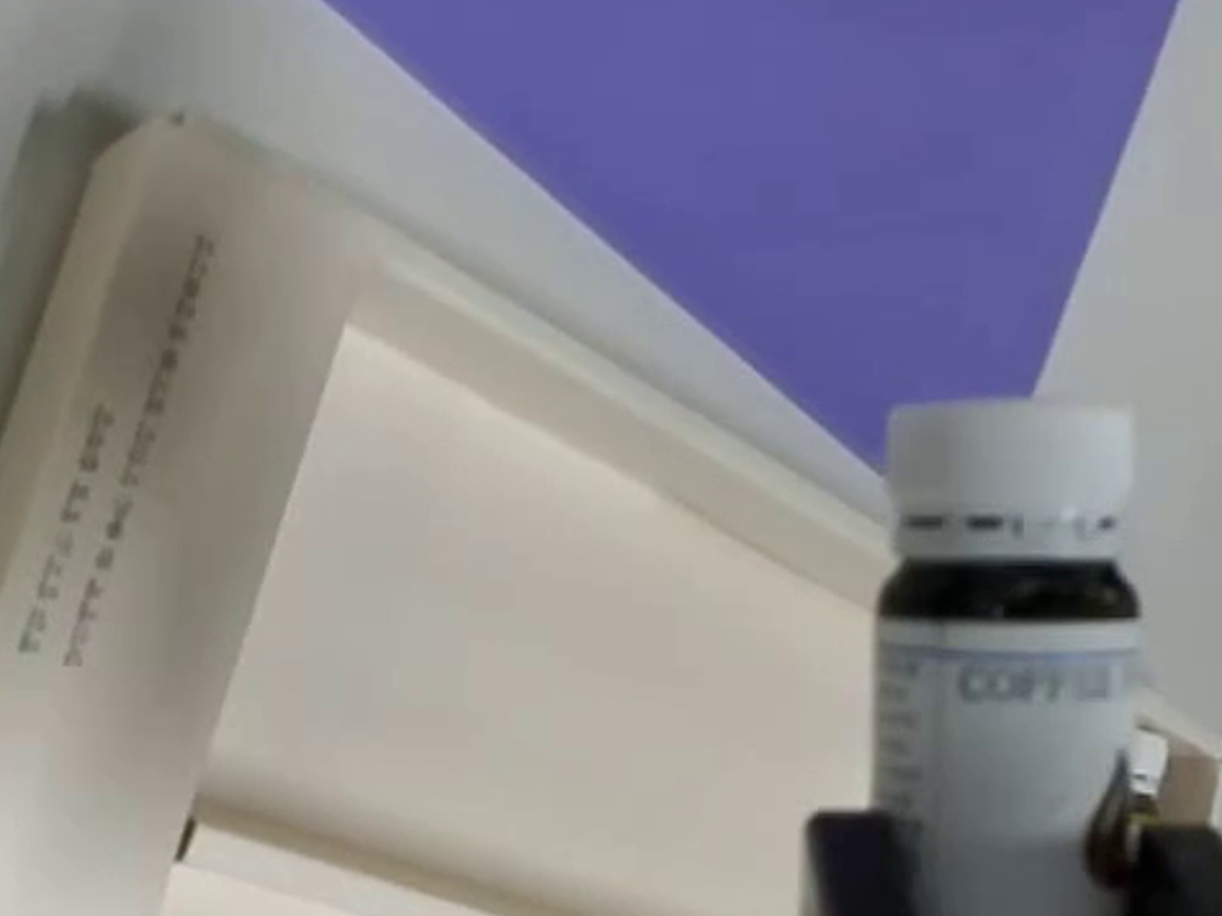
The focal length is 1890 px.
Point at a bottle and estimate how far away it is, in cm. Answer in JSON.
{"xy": [1012, 608], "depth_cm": 16.2}
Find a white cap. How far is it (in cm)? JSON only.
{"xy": [1012, 467], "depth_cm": 16.3}
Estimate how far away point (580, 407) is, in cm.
32.0
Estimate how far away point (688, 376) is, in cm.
35.7
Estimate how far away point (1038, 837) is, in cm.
16.3
